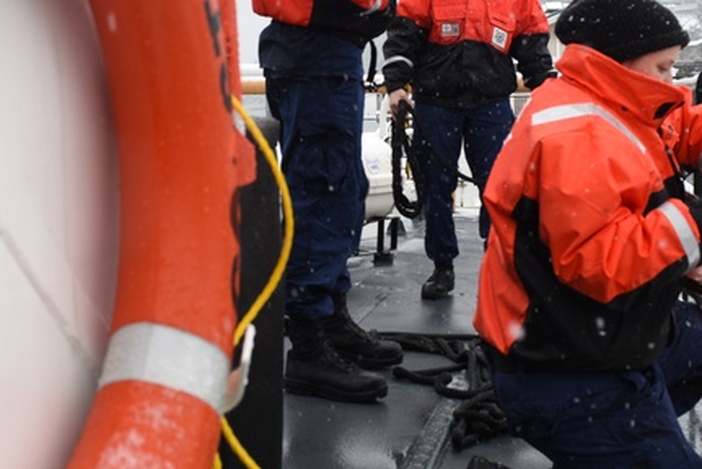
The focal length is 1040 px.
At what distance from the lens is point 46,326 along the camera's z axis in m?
1.47

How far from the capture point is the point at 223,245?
60.6 inches

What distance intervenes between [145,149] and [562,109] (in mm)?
1067

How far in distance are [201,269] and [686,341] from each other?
62.0 inches

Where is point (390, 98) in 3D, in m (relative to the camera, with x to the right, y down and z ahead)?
(0.16, -0.58, 4.46)

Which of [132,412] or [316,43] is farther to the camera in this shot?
[316,43]

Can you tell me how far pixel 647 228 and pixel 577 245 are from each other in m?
0.15

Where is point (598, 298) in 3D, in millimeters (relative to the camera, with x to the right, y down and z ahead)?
(504, 130, 2218)

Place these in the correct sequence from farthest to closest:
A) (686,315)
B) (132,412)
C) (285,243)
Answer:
(686,315) → (285,243) → (132,412)

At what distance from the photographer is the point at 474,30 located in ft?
14.1

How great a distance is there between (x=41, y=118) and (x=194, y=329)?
1.22ft

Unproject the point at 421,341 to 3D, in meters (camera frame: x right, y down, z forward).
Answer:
(0.24, 0.37, 3.73)

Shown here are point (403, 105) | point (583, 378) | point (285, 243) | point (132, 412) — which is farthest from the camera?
point (403, 105)

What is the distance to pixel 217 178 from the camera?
60.7 inches

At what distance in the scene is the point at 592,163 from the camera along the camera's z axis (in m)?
2.15

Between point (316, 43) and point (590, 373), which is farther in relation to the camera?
point (316, 43)

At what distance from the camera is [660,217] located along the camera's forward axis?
2.19 metres

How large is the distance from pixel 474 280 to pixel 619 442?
2.51 meters

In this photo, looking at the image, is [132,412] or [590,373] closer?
[132,412]

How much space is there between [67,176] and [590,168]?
1102 millimetres

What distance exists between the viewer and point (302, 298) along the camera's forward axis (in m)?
3.23

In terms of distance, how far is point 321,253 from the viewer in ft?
10.4

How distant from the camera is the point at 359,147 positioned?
10.8ft
